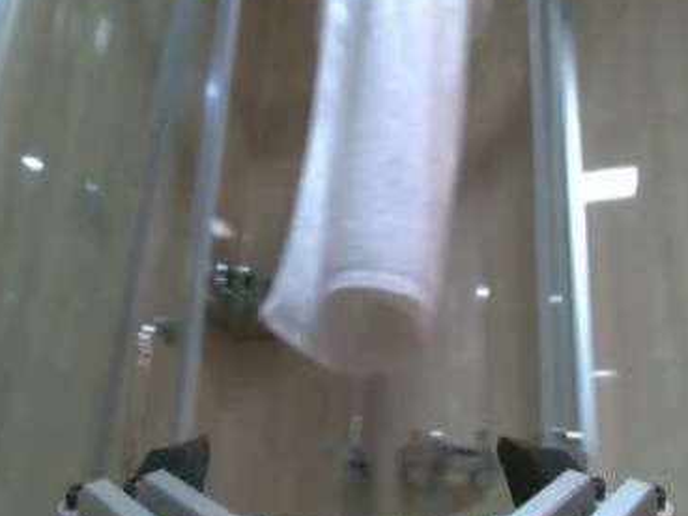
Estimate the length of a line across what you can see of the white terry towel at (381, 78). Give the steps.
Real span ≈ 16.5 cm
Opposite edges: (319, 68), (464, 92)
Apparent span = √((464 − 319)² + (92 − 68)²) = 147 px
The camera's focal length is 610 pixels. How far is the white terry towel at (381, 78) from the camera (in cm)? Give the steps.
Depth = focal length × real span / apparent span = 610 × 16.5 / 147 = 68.5 cm
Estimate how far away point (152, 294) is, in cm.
67.2
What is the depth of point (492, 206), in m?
1.439
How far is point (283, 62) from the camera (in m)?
1.823
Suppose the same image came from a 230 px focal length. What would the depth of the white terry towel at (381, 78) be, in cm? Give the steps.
Depth = focal length × real span / apparent span = 230 × 16.5 / 147 = 25.8 cm
